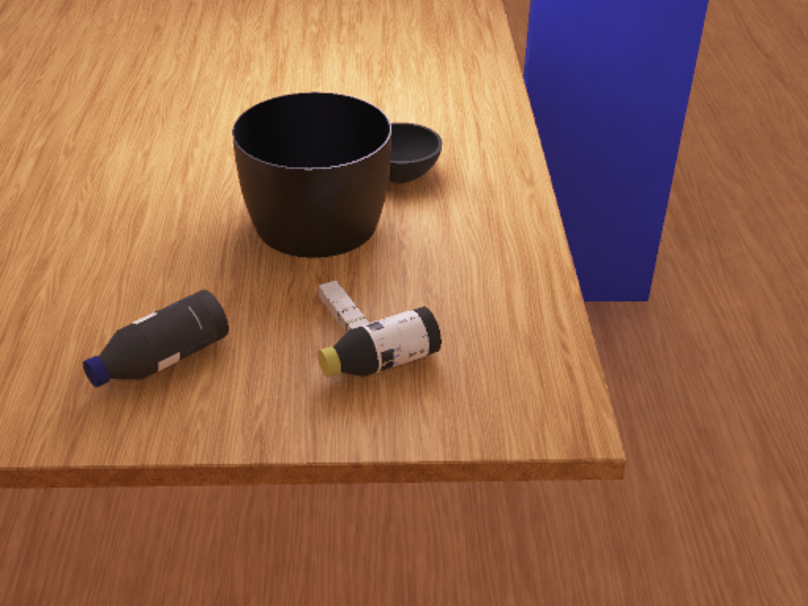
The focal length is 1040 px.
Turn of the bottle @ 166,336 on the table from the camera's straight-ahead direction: 47°
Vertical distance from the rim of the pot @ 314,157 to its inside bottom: 13 cm
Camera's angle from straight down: 52°
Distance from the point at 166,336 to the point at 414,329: 25 cm
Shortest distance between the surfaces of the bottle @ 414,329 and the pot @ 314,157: 16 cm
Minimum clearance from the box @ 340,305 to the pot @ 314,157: 6 cm
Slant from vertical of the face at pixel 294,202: 4°
